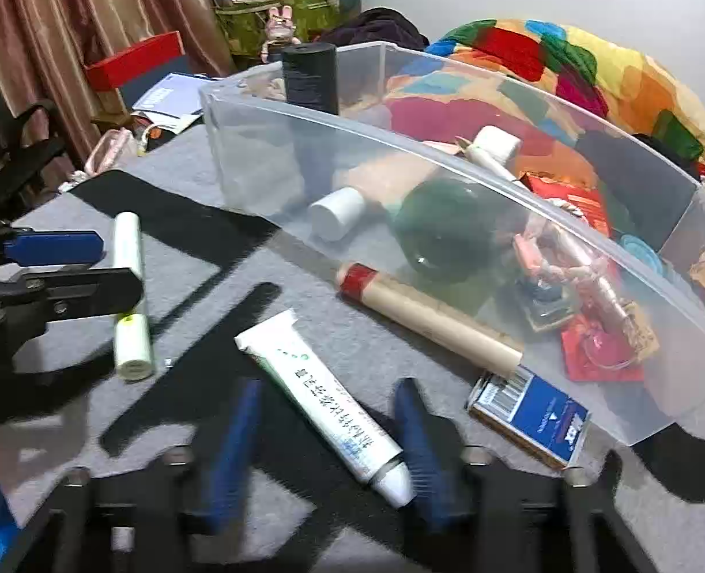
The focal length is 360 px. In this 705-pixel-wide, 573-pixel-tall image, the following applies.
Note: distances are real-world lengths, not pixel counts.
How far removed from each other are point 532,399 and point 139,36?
191.6 centimetres

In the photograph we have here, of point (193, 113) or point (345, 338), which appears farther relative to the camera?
point (193, 113)

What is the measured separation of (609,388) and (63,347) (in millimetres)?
237

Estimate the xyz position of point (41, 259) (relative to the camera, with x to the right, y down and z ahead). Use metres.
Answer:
(-0.167, -0.017, 0.137)

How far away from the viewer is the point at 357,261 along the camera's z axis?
0.160 meters

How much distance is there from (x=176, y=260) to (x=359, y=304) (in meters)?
0.098

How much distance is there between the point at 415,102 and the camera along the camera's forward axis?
246mm

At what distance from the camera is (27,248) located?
0.421 ft

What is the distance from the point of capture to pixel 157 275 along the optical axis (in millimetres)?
161

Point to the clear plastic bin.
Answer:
(446, 218)

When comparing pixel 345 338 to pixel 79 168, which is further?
pixel 79 168

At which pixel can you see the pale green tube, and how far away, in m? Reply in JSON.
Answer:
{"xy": [132, 346], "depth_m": 0.120}

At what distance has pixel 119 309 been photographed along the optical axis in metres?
0.122

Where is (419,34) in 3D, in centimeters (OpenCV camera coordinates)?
(22.3, -77.0, 88.1)

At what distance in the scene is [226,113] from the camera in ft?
0.471

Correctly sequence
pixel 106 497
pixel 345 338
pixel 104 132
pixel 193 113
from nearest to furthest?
1. pixel 106 497
2. pixel 345 338
3. pixel 193 113
4. pixel 104 132

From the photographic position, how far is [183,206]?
198 millimetres

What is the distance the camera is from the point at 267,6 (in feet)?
4.057

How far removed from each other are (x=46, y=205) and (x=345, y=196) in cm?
25.1
